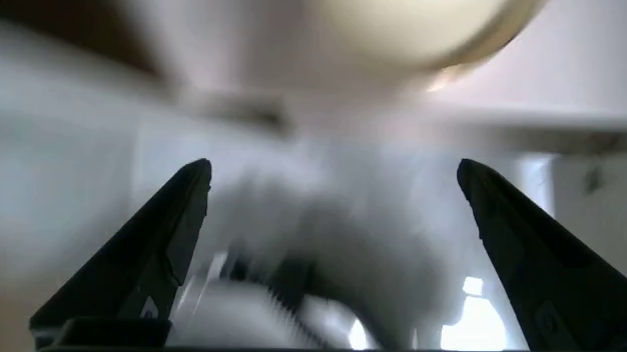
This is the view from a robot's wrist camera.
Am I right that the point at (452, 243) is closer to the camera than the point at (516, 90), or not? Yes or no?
no
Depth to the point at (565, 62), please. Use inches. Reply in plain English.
Approximately 8.1 inches.
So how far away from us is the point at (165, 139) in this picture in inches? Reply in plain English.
About 30.0 inches from the camera.
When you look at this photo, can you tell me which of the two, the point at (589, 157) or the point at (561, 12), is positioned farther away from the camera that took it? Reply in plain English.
The farther one is the point at (589, 157).
